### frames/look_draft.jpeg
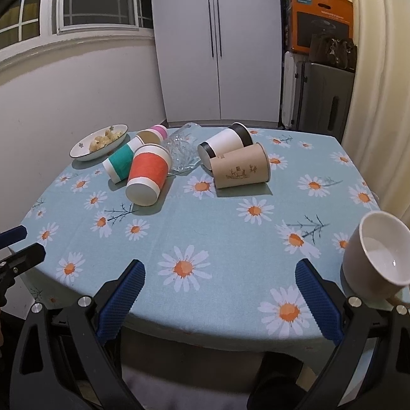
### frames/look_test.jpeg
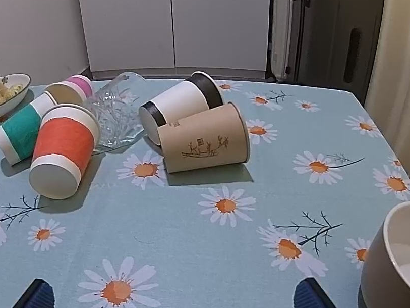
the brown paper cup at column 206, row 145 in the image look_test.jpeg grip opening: 5.7 centimetres
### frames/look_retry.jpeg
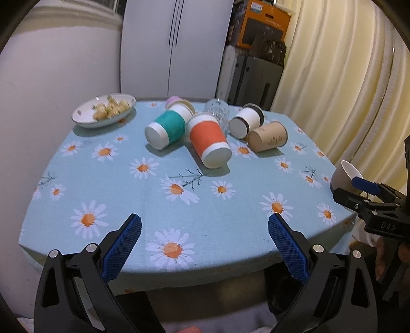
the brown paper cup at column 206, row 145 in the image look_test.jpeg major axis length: 8.8 centimetres
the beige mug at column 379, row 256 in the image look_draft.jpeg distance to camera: 19.0 centimetres
